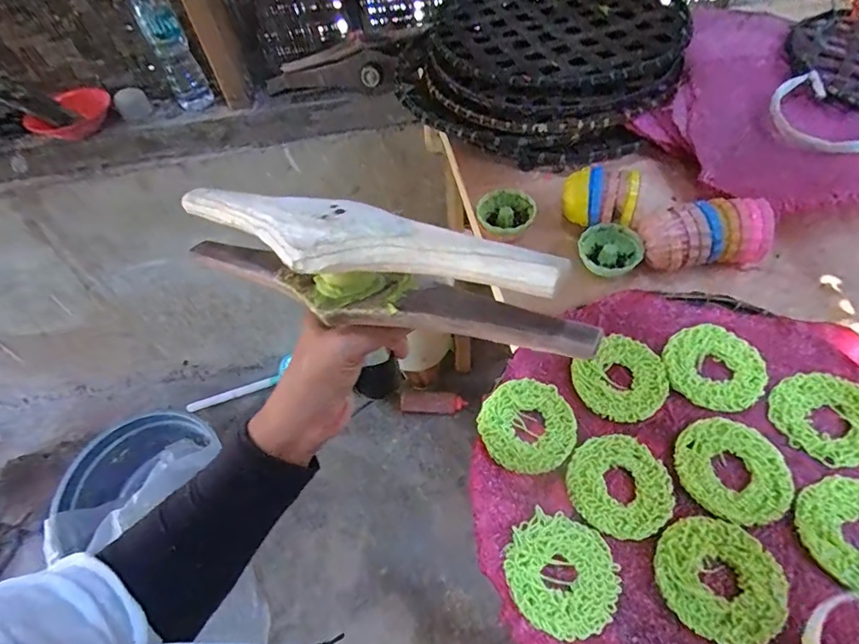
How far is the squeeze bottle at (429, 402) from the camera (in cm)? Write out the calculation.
Opposite edges: (400, 401), (467, 404)
True size ≈ 20.0 cm
Apparent size = √((467 - 400)² + (404 - 401)²) = 67 px
Focal length ≈ 490 px
Distance from the camera = focal length × true size / apparent size = 490 × 20.0 / 67 = 146.3 cm
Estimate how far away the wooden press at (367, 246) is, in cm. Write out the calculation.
Opposite edges: (182, 207), (570, 262)
True size ≈ 23.5 cm
Apparent size = √((570 - 182)² + (262 - 207)²) = 392 px
Distance from the camera = focal length × true size / apparent size = 490 × 23.5 / 392 = 29.4 cm
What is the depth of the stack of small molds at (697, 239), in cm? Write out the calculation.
Opposite edges: (637, 233), (775, 227)
True size ≈ 13.5 cm
Apparent size = √((775 - 637)² + (233 - 227)²) = 138 px
Distance from the camera = focal length × true size / apparent size = 490 × 13.5 / 138 = 47.9 cm
